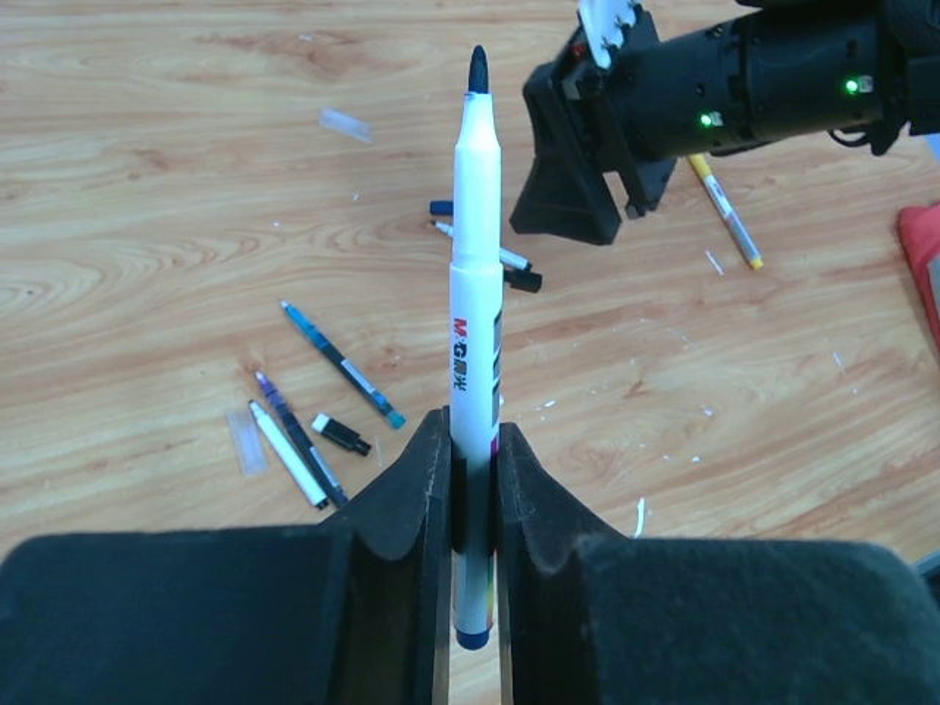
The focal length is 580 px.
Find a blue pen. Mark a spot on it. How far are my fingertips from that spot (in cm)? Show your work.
Where the fingertips would meet: at (476, 429), depth: about 14.9 cm
Blue pen: at (309, 329), depth: about 39.5 cm
Ahead = object depth - fingertip depth = 39.5 - 14.9 = 24.6 cm
Right of the fingertips: about -11.6 cm
Down from the fingertips: about -3.8 cm
Total distance = sqrt(ahead^2 + right^2 + down^2) = sqrt(24.6^2 + (-11.6)^2 + (-3.8)^2) = 27.5 cm
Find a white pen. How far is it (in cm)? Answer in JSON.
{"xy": [475, 265], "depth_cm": 10.2}
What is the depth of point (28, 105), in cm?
40.3
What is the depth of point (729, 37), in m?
0.248
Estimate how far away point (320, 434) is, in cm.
37.9
